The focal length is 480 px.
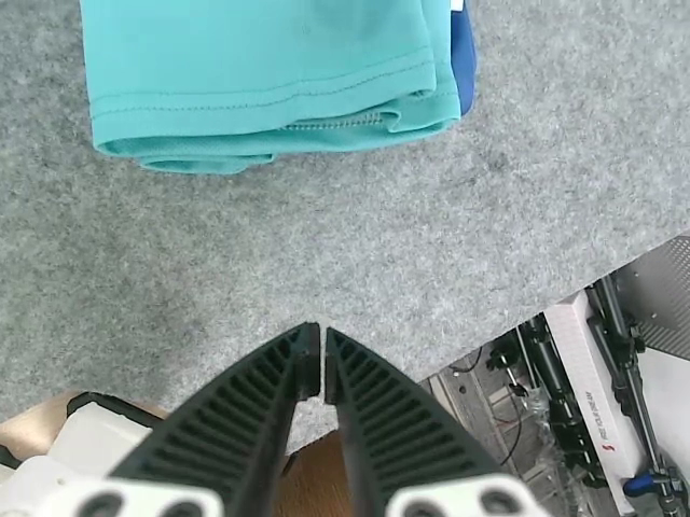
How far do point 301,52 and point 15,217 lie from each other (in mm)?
157

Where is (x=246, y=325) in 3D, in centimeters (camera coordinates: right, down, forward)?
(-6.0, 3.7, 26.9)

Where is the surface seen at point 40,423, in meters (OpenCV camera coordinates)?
(-0.163, 0.085, 0.252)

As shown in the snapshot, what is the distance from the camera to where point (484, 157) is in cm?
29.2

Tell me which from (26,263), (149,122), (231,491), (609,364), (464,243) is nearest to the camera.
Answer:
(231,491)

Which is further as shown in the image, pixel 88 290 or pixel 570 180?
pixel 570 180

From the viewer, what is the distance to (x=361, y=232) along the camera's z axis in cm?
27.9

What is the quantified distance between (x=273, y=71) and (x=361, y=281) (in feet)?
0.43

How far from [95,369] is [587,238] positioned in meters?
0.30

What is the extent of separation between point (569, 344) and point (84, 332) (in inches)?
41.24

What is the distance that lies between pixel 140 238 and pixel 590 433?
1226mm

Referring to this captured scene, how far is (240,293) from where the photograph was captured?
26.5 cm

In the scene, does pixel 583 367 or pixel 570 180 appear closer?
pixel 570 180

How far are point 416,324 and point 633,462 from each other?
1.08 meters

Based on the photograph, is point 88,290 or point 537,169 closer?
point 88,290

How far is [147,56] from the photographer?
0.613 ft

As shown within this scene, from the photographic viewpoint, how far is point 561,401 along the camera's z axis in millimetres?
1163

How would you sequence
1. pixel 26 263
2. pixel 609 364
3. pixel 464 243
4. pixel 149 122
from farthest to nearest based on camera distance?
pixel 609 364, pixel 464 243, pixel 26 263, pixel 149 122

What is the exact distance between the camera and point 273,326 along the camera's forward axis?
27.3cm

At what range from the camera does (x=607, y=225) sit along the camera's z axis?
0.32 m

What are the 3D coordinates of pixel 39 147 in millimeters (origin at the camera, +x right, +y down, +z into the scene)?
(-149, -53, 229)

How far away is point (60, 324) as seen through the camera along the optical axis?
0.24 metres

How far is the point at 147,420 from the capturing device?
0.26 meters
